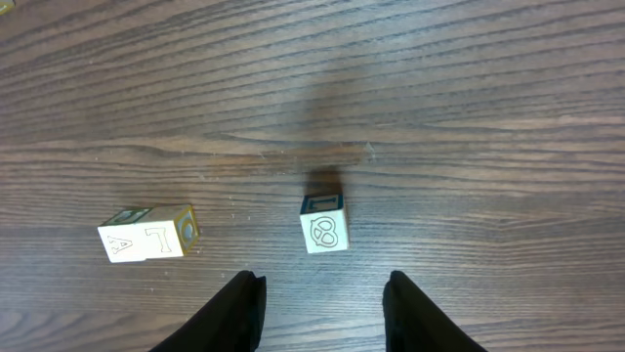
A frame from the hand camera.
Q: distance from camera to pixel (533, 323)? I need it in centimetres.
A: Maybe 25.6 cm.
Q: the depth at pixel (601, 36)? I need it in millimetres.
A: That's 186 mm.
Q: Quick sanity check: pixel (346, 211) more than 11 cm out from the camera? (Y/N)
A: Y.
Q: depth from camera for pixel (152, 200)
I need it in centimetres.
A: That's 25.1 cm.
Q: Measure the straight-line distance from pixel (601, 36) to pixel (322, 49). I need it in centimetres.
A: Estimated: 16.5 cm.
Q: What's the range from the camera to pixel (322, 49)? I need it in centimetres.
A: That's 20.3 cm.
